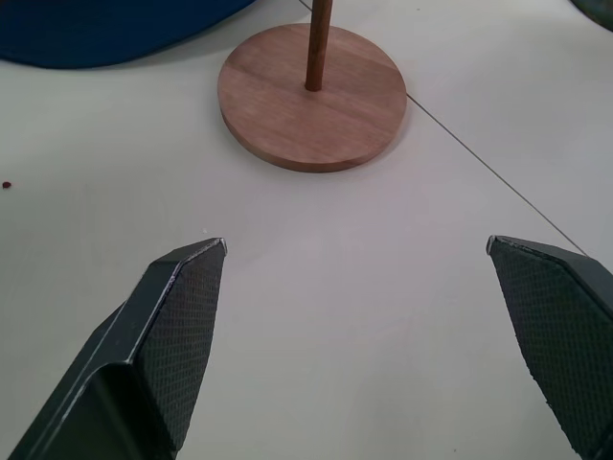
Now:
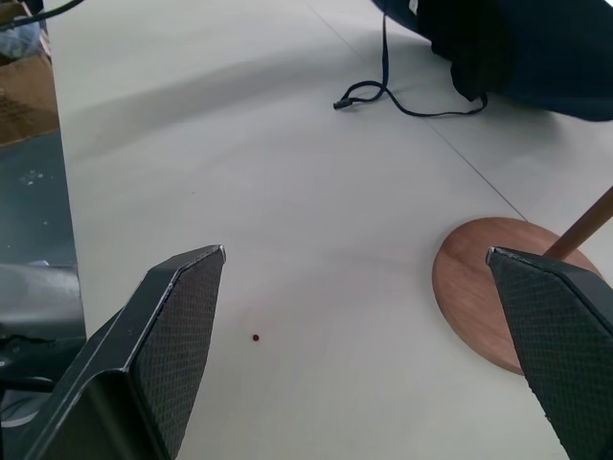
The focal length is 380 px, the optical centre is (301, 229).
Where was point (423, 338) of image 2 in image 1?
[203, 155]
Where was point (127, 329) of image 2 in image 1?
on the gripper
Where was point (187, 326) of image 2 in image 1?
on the gripper
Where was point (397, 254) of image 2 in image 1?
[178, 75]
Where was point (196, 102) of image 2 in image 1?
out of view
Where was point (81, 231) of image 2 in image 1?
out of view
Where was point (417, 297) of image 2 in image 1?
[198, 116]
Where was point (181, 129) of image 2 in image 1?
out of view
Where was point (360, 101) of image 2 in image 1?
out of view
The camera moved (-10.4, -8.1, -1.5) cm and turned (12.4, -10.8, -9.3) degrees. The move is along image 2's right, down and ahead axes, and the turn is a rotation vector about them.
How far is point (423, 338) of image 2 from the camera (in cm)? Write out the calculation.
Match in image 1: (203, 155)
Lens distortion: small
Corrected for the turn = (203, 155) rotated by (-12.4, 10.8, 9.3) degrees = (284, 230)
Shift in x = 284 - 423 = -139 px
Pixels from centre = 284 - 301 = -17 px
Depth = (focal length * move right - pixels from centre * move ahead) / shift = (380 * (-10.4) - (-17) * (-1.5)) / (-139) = (-3952 - 25.5) / (-139) = -3977.5 / (-139) = 28.6 cm
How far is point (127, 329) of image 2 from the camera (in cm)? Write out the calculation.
Match in image 1: it moves with the camera, so can't triangulate
Depth by eye ≈ 6.3 cm
